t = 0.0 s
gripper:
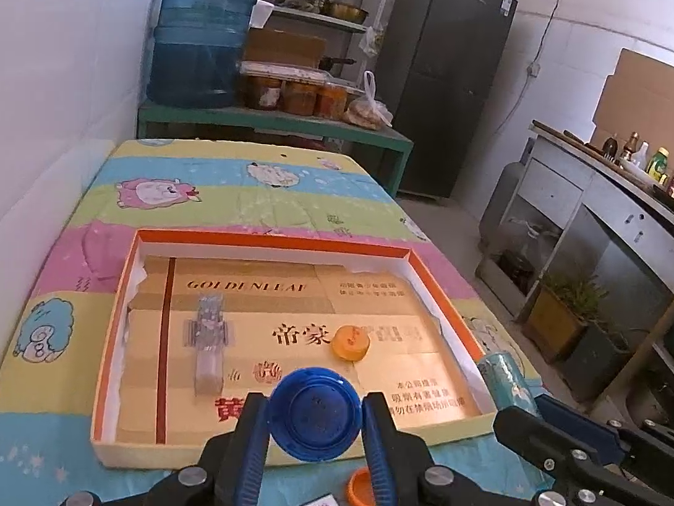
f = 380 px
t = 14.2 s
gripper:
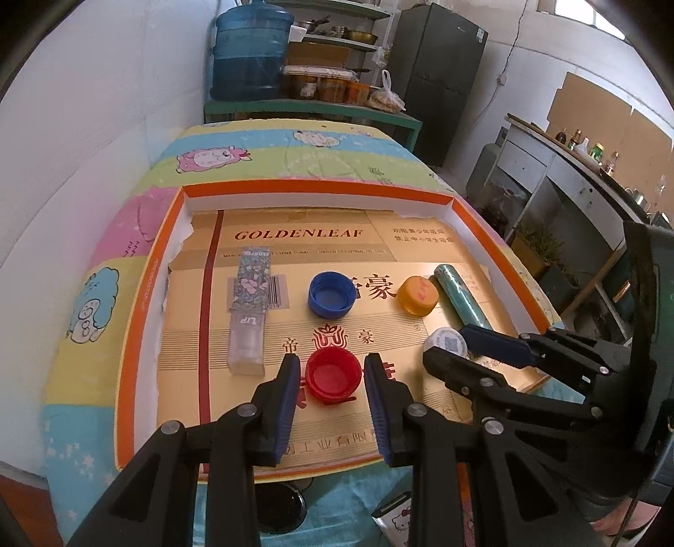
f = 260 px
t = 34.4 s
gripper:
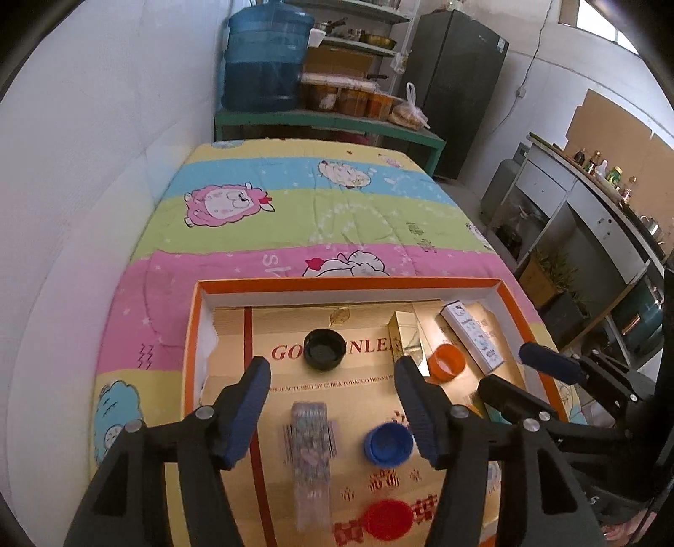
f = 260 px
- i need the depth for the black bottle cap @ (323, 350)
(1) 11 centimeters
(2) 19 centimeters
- (2)
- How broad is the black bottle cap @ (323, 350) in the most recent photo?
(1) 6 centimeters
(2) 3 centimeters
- (2)
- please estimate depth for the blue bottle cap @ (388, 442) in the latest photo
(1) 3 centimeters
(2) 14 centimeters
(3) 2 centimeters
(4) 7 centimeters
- (2)
